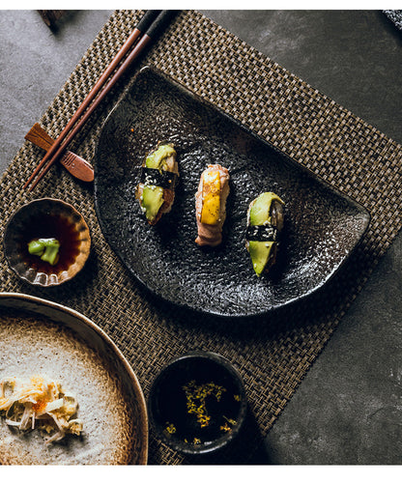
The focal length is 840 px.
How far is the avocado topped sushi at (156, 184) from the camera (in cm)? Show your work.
Endpoints: (167, 143), (152, 224)
Real size: about 7.5 cm
Size in the image = sqrt((167 - 152)^2 + (224 - 143)^2) = 82 px
Distance = focal length * real size / size in the image = 840 * 7.5 / 82 = 76.8 cm
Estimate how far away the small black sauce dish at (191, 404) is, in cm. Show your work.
Endpoints: (197, 352), (197, 455)
Real size: about 9.1 cm
Size in the image = 455 - 352 = 103 px
Distance = focal length * real size / size in the image = 840 * 9.1 / 103 = 74.2 cm
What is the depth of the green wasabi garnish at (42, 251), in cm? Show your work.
Endpoints: (28, 250), (59, 250)
Real size: about 2.8 cm
Size in the image = 59 - 28 = 31 px
Distance = focal length * real size / size in the image = 840 * 2.8 / 31 = 75.9 cm
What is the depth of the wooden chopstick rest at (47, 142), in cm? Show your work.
Endpoints: (29, 129), (93, 179)
Real size: about 7.5 cm
Size in the image = sqrt((93 - 29)^2 + (179 - 129)^2) = 81 px
Distance = focal length * real size / size in the image = 840 * 7.5 / 81 = 77.8 cm
